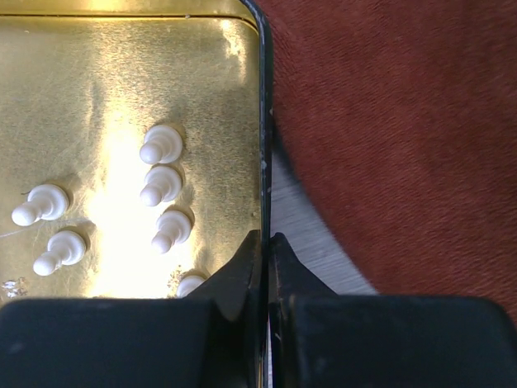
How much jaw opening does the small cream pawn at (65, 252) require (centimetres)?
1.3 cm
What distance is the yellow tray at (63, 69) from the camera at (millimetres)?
About 151 mm.
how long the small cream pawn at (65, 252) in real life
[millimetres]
About 26 mm, I think.
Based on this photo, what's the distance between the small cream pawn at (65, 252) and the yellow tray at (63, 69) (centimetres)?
Around 8.2 cm.
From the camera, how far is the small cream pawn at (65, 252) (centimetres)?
16.6 cm or so.
